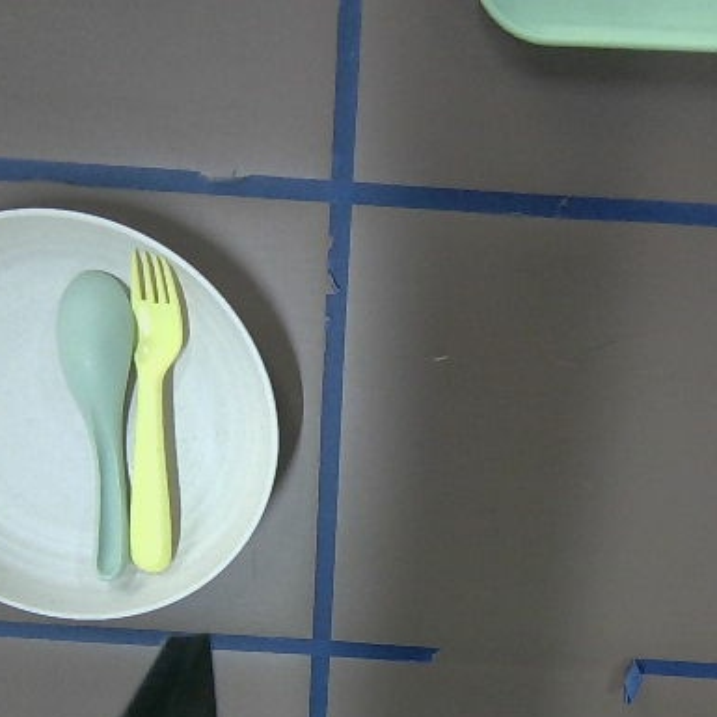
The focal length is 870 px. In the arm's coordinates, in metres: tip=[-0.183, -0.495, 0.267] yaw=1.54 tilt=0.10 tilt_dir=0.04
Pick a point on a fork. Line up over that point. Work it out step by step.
Fork: pixel (157, 297)
Spot straight below the gripper: (441, 352)
Gap right in the picture ≈ -0.129 m
Gap up in the picture ≈ 0.031 m
Picture right, in the arm's axes = (cos(yaw), sin(yaw)) = (cos(1.54), sin(1.54)) = (0.031, 1.000)
Picture up, in the arm's axes = (-sin(yaw), cos(yaw)) = (-1.000, 0.031)
Move = gap right * picture right + gap up * picture up = -0.129 * (0.031, 1.000) + 0.031 * (-1.000, 0.031) = (-0.035, -0.128) m
Goal = tip + move = (-0.183, -0.495) + (-0.035, -0.128) = (-0.218, -0.623) m
Length of the move = sqrt((-0.035)^2 + (-0.128)^2) = 0.133 m
Lined up already (within 0.02 m)? 0.133 >= 0.02, so no
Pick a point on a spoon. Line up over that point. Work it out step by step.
Spoon: pixel (94, 323)
Spot straight below the gripper: (441, 352)
Gap right in the picture ≈ -0.159 m
Gap up in the picture ≈ 0.021 m
Picture right, in the arm's axes = (cos(yaw), sin(yaw)) = (cos(1.54), sin(1.54)) = (0.031, 1.000)
Picture up, in the arm's axes = (-sin(yaw), cos(yaw)) = (-1.000, 0.031)
Move = gap right * picture right + gap up * picture up = -0.159 * (0.031, 1.000) + 0.021 * (-1.000, 0.031) = (-0.026, -0.158) m
Goal = tip + move = (-0.183, -0.495) + (-0.026, -0.158) = (-0.209, -0.653) m
Length of the move = sqrt((-0.026)^2 + (-0.158)^2) = 0.160 m
Lined up already (within 0.02 m)? 0.160 >= 0.02, so no
